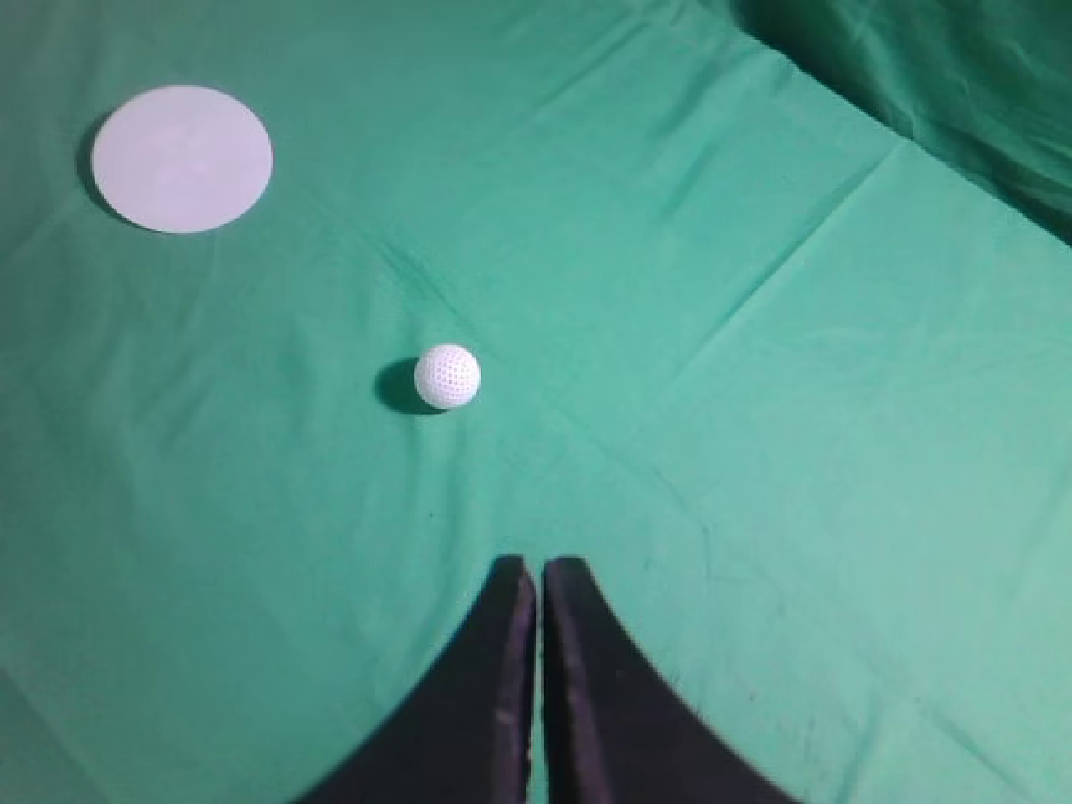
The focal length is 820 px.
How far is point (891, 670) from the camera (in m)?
0.461
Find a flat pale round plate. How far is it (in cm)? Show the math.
Position in the image: (181, 158)
Endpoints: (91, 159), (273, 159)
Size in pixels = 273 - 91 = 182 px
Physical size ≈ 12.9 cm
Distance = focal length · physical size / size in pixels = 820 · 12.9 / 182 = 58.1 cm
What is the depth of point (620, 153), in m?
0.636
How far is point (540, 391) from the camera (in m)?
0.534
